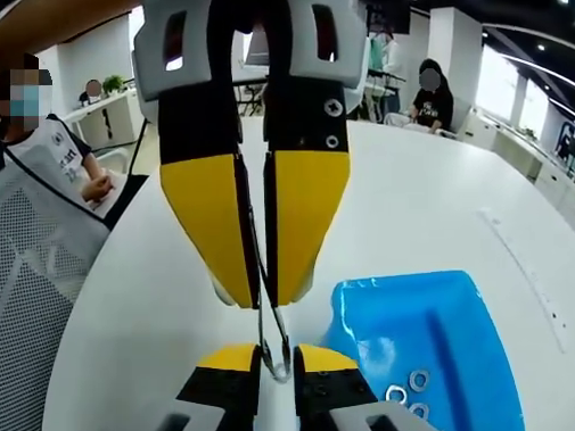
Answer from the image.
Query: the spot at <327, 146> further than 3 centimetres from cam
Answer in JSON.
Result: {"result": true}
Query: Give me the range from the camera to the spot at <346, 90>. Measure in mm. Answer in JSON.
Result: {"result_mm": 66}
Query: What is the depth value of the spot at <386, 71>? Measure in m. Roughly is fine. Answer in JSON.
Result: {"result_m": 1.48}
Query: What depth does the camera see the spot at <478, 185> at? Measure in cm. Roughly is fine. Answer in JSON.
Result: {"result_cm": 41}
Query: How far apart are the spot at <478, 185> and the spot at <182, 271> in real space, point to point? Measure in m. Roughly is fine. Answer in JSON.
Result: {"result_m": 0.58}
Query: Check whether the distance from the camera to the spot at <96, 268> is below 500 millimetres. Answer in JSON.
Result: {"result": true}
